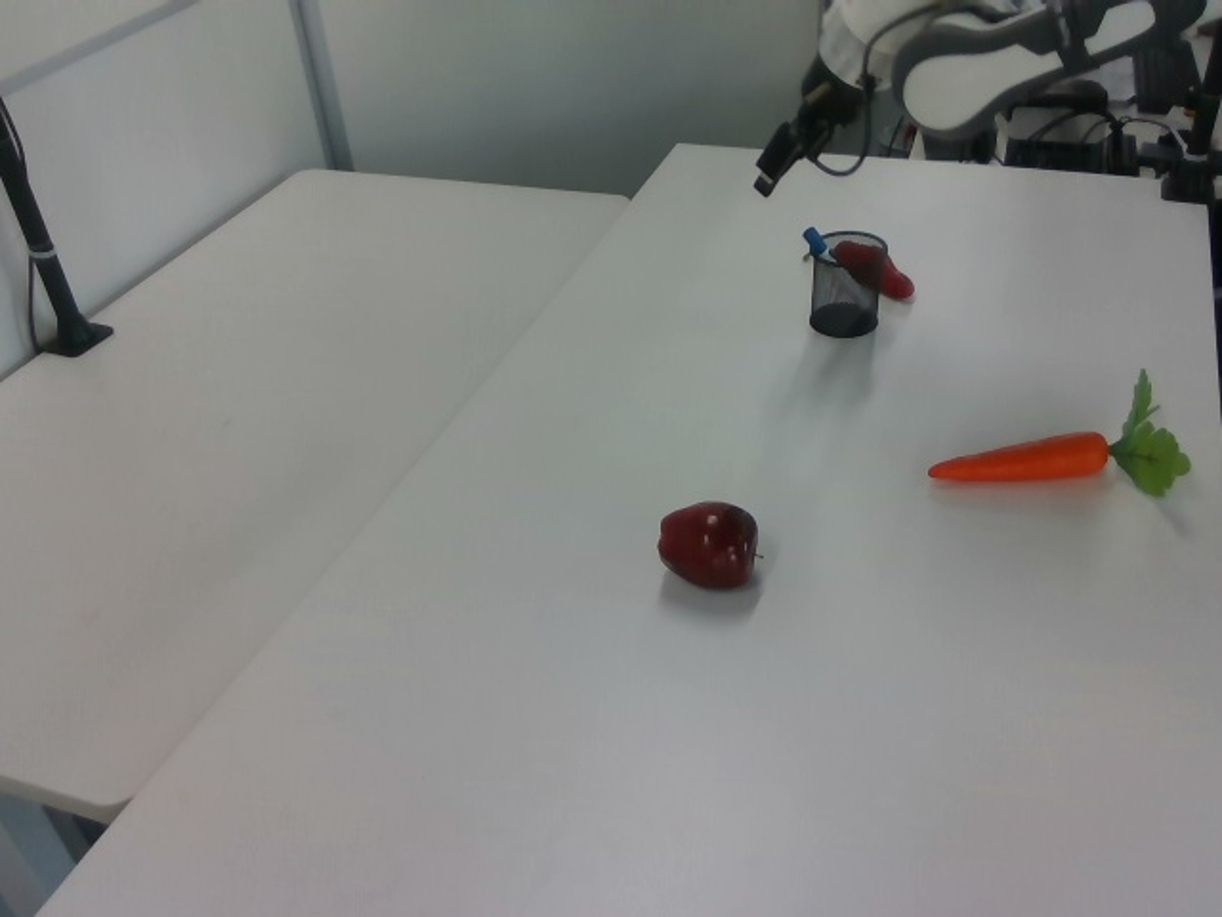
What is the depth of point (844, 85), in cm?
116.0
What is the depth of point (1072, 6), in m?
0.93
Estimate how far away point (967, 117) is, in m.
1.01
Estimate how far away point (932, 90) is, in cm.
100.6
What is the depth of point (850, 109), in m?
1.18
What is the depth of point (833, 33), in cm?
112.9
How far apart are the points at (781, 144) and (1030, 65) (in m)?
0.30
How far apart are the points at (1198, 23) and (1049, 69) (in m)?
0.11
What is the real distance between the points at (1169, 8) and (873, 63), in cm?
28.5
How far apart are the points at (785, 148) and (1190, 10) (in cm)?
40.9
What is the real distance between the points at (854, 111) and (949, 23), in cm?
18.2
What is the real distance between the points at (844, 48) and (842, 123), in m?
0.09
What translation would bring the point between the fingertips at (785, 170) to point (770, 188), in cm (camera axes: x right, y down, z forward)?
-2.2, 2.8, -3.7
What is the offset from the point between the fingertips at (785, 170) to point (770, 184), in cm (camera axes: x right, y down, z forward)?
-2.3, 2.5, -4.3
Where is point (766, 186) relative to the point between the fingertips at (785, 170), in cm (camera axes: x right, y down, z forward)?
-2.7, 2.8, -4.5
